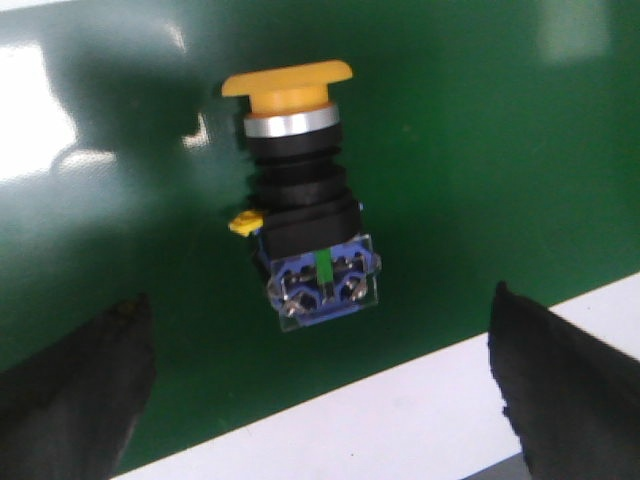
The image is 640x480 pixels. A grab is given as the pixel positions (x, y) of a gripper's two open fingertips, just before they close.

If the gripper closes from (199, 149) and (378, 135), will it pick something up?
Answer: Yes

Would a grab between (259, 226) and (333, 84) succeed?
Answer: No

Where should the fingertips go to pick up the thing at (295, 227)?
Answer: [[214, 165], [372, 149]]

